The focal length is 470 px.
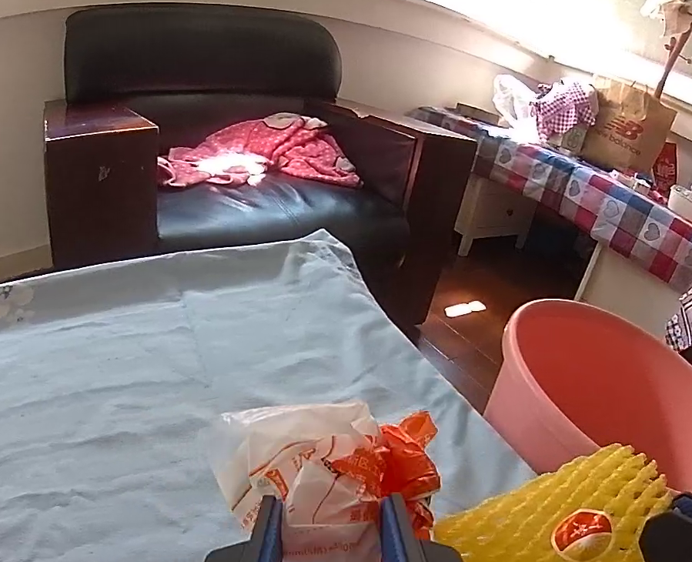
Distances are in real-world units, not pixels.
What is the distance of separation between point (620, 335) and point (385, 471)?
1.174 feet

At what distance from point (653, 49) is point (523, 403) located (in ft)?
7.27

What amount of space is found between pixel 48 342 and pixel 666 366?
51.5cm

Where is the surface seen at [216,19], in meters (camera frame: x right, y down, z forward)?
(-0.343, -0.756, 1.158)

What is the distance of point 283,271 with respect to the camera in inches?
16.52

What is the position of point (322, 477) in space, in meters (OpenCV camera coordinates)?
(-0.006, 0.051, 0.116)

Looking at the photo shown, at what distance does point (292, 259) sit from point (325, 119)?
0.96 metres

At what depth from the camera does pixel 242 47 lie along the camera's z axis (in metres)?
1.21

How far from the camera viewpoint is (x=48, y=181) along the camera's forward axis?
0.61 metres

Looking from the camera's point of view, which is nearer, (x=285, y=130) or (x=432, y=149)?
(x=432, y=149)

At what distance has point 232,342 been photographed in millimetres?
326

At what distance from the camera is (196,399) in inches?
10.59

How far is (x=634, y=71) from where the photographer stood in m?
1.73

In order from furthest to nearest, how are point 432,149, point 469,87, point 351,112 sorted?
point 469,87, point 351,112, point 432,149

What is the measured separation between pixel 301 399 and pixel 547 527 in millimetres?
189

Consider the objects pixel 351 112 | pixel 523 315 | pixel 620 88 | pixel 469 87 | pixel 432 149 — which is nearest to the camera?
pixel 523 315

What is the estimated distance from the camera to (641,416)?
1.241ft

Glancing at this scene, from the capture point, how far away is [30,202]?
1187 mm

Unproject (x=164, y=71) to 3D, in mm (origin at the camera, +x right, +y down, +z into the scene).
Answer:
(-457, -575, 1101)

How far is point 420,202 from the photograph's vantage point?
3.479 feet

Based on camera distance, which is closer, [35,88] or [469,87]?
[35,88]

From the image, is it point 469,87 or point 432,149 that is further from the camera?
point 469,87

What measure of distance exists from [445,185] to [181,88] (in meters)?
0.72
